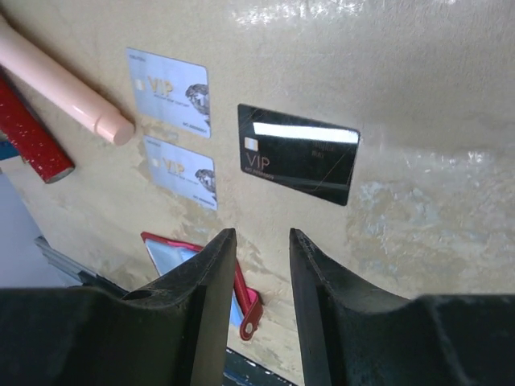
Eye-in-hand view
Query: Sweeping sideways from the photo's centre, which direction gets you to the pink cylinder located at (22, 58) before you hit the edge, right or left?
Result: left
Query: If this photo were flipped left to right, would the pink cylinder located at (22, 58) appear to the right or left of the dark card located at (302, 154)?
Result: right
